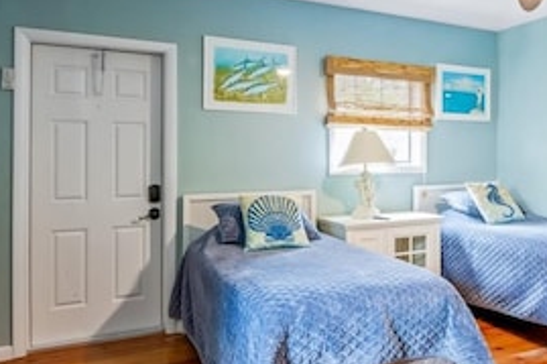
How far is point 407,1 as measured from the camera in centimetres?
396

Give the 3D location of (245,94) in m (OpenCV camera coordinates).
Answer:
(-0.15, -0.64, 3.99)

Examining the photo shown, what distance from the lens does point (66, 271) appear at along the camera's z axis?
381 centimetres

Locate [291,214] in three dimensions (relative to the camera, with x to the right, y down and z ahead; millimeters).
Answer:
(157, 210, 3450)

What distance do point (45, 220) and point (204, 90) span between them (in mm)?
1299

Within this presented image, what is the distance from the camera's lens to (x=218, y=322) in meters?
2.60

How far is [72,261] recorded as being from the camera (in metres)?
3.82

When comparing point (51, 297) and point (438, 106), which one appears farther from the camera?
point (438, 106)

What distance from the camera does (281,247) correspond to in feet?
10.7

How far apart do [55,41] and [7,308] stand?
1.67 m

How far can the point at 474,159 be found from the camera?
184 inches

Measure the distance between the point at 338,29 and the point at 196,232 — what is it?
1915 millimetres

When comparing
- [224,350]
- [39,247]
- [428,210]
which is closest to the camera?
[224,350]

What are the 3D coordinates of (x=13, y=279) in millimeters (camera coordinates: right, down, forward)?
(-1494, 593, 3646)

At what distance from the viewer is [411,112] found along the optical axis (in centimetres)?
441

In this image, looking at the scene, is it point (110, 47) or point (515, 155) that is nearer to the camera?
point (110, 47)

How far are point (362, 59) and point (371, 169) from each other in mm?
908

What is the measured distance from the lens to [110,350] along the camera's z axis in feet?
12.0

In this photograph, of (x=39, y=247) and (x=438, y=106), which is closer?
(x=39, y=247)

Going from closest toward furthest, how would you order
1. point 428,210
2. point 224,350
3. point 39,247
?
point 224,350, point 39,247, point 428,210

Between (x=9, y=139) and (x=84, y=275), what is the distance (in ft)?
3.15

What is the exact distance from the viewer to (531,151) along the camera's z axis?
14.2ft

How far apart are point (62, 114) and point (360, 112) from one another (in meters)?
2.09
